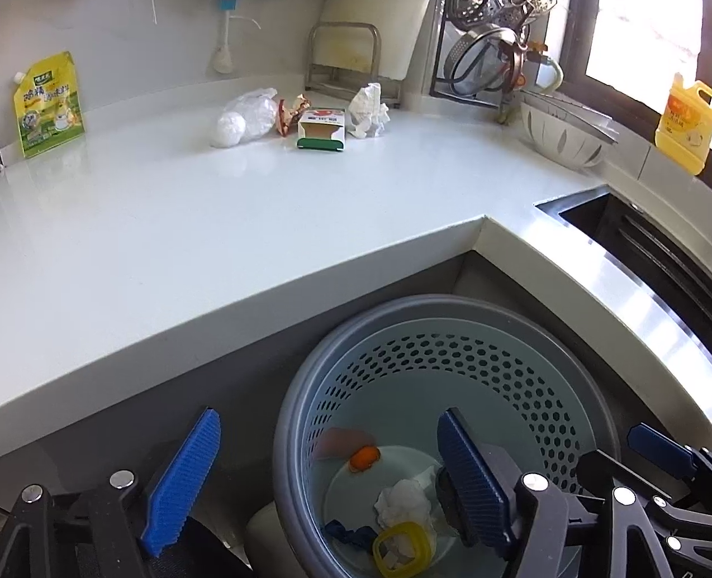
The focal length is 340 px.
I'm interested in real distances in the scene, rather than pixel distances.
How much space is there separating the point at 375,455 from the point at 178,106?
2.258ft

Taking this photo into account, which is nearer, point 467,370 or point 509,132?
point 467,370

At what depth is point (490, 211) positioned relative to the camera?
0.950ft

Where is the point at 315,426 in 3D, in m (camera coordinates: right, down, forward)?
(-0.030, 0.106, 0.248)

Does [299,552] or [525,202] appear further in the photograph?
[525,202]

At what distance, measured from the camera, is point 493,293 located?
0.32 metres

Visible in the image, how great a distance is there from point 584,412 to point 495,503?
0.24 metres

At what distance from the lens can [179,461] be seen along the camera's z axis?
0.241ft

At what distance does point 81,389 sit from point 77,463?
7.5cm

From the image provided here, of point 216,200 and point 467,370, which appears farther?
point 467,370

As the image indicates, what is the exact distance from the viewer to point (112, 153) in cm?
32.4

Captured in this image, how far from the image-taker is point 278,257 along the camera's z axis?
19.4 centimetres

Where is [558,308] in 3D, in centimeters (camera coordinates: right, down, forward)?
(16.8, 1.2, 25.0)

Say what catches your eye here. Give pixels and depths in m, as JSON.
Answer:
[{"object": "small carton", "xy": [322, 127], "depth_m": 0.345}, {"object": "tabletop", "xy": [162, 238], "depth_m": 0.196}]

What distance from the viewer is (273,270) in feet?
0.60

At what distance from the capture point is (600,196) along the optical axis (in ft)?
1.52

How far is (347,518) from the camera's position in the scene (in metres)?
0.35

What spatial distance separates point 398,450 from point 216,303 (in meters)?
0.36
